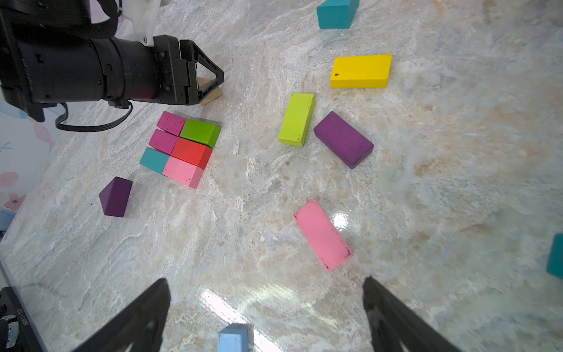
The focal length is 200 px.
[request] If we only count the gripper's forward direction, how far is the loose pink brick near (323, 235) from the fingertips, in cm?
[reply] 8.6 cm.
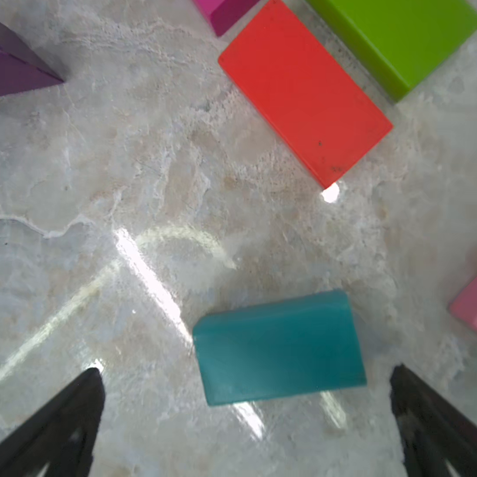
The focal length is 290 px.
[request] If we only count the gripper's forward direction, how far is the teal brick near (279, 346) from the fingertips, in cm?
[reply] 1.5 cm.
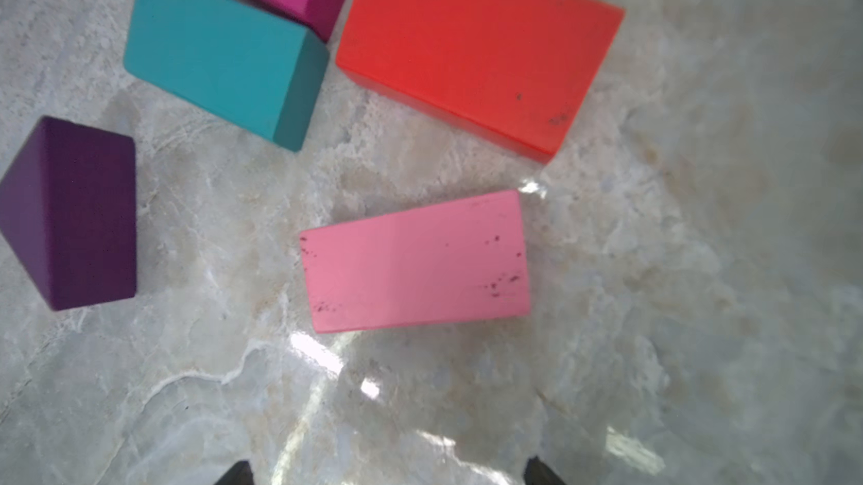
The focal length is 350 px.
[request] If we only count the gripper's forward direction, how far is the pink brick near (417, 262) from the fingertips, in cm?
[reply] 2.2 cm.
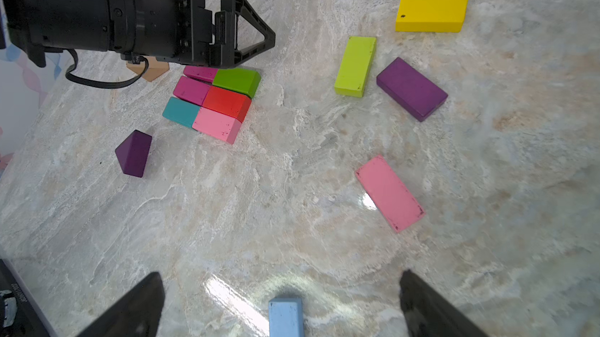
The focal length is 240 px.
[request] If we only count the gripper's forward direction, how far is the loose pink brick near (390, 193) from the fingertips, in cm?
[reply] 11.1 cm.
